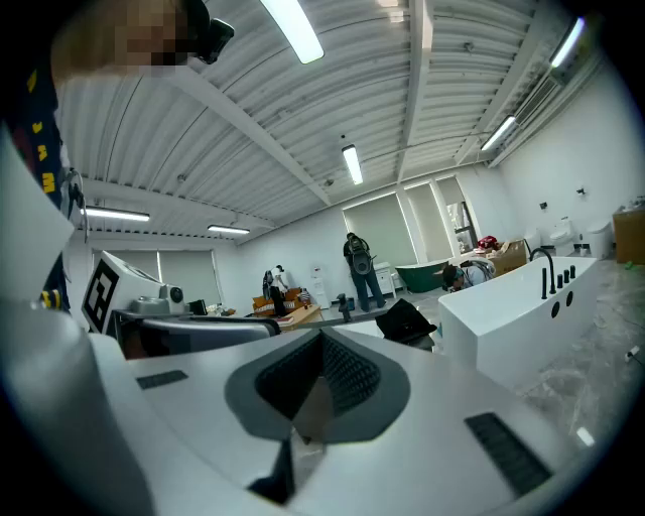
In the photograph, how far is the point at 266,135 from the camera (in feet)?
5.127

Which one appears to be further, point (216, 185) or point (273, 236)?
point (273, 236)

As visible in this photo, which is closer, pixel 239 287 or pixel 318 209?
pixel 318 209

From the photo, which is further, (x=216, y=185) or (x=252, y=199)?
(x=252, y=199)

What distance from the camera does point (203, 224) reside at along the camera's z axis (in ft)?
11.080

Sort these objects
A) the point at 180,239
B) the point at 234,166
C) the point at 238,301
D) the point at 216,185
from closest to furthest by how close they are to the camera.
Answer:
the point at 234,166 < the point at 216,185 < the point at 180,239 < the point at 238,301

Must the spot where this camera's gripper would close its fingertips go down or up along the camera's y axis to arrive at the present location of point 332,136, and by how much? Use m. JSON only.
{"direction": "up", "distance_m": 1.812}

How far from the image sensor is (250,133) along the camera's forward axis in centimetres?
137.1

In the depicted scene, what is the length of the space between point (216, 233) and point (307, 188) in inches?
128.80

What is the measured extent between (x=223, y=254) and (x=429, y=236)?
6522 millimetres

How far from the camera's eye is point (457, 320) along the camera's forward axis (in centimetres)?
80.9

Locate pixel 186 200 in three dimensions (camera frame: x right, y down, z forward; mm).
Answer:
(-2452, -996, 2130)

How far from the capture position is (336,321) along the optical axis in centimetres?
101.4

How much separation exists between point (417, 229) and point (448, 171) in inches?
78.58

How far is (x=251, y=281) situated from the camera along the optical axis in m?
5.126

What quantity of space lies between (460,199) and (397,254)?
2.473m

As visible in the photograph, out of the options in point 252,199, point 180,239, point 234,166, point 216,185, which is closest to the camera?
point 234,166

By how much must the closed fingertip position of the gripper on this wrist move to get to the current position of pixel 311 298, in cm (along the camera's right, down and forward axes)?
(-30.2, 126.7, 434.8)

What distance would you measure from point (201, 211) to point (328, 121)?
286.8cm

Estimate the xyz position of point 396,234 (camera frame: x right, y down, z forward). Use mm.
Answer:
(2023, -561, 3875)

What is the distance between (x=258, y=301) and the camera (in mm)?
4452

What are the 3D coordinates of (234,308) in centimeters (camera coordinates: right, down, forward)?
(-305.7, 188.1, 470.4)

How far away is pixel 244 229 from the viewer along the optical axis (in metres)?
3.795

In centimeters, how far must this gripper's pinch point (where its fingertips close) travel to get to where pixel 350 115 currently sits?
243.8

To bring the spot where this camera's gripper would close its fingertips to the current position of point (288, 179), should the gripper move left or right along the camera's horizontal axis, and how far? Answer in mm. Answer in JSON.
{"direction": "left", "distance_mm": 655}

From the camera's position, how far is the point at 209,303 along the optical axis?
4066mm

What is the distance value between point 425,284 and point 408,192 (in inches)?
97.97
